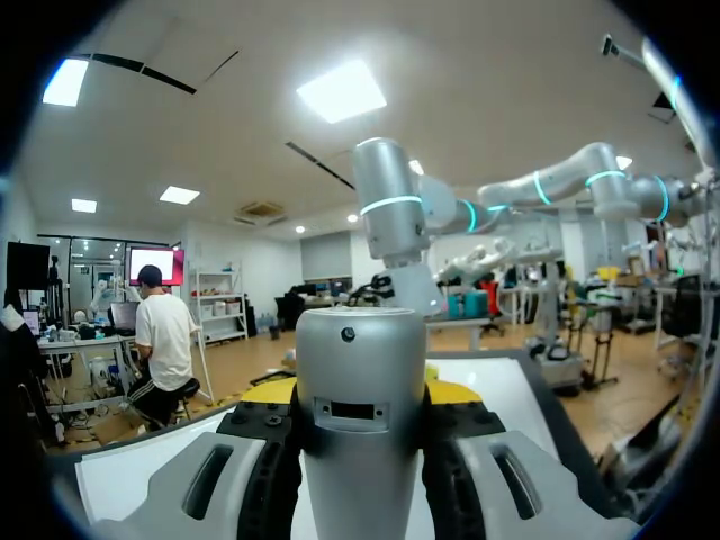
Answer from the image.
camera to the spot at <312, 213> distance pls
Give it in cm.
The depth is 462 cm.
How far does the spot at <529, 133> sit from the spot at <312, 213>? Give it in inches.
My estimate is 160 in.
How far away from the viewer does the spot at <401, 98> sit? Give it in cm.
I'd estimate 168 cm.
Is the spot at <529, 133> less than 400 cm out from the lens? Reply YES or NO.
YES
